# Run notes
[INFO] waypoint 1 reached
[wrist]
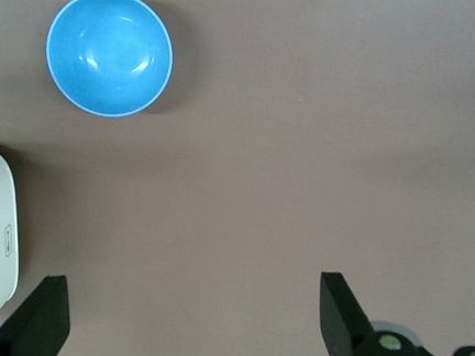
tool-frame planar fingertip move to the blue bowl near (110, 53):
left 12.1 centimeters, then up 11.2 centimeters
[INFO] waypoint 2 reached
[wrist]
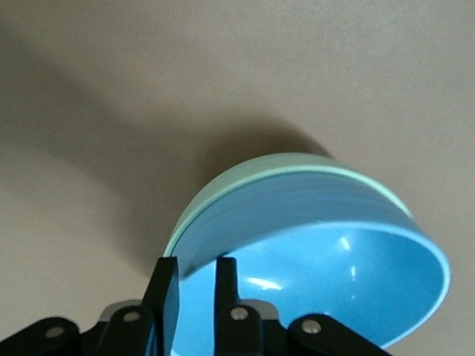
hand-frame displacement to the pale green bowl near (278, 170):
right 3.4 centimeters, then up 3.9 centimeters, then forward 2.5 centimeters
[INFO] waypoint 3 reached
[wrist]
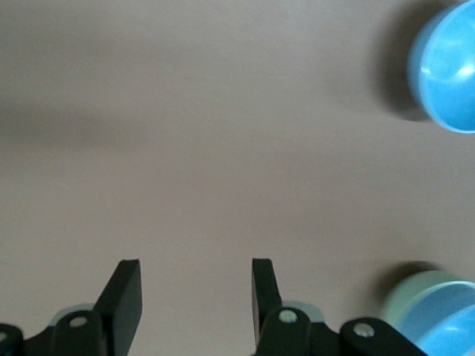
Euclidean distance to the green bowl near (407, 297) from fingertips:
41.4 centimeters
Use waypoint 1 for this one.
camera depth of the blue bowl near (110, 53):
49.5 centimeters
